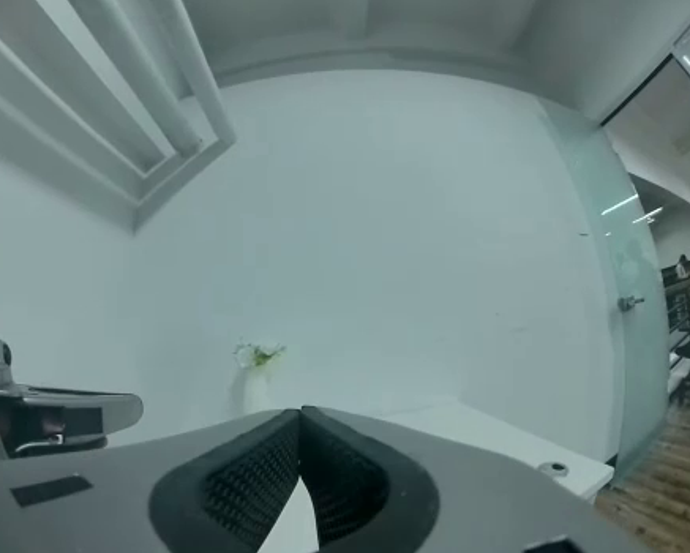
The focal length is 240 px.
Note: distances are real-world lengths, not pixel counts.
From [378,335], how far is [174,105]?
4.132 ft

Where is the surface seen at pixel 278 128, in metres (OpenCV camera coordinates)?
(-0.311, -0.749, 1.069)

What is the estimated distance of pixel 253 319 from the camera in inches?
32.74

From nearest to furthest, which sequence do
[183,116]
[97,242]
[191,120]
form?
[97,242] → [183,116] → [191,120]

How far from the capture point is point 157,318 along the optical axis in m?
0.792

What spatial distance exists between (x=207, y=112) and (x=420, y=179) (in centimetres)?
98.2

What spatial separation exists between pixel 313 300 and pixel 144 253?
2.671 ft

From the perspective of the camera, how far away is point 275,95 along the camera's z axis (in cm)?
114.1

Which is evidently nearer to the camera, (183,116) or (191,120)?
(183,116)

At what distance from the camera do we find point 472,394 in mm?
829

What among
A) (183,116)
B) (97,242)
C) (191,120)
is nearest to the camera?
(97,242)

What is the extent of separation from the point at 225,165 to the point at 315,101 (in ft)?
1.975

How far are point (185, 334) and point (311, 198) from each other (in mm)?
762

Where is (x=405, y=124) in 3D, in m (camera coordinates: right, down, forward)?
(0.327, -0.784, 1.134)

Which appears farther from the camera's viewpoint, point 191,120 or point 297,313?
point 191,120

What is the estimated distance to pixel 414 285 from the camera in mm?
919

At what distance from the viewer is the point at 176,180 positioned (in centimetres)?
95.6

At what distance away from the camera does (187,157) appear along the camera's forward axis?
39.13 inches

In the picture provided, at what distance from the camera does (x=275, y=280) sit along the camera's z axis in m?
0.876

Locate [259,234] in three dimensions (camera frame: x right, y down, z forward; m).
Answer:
(-0.342, -0.174, 0.919)

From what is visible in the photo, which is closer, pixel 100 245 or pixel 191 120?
pixel 100 245

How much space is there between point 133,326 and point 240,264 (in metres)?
0.565

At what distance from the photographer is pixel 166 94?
0.666 metres
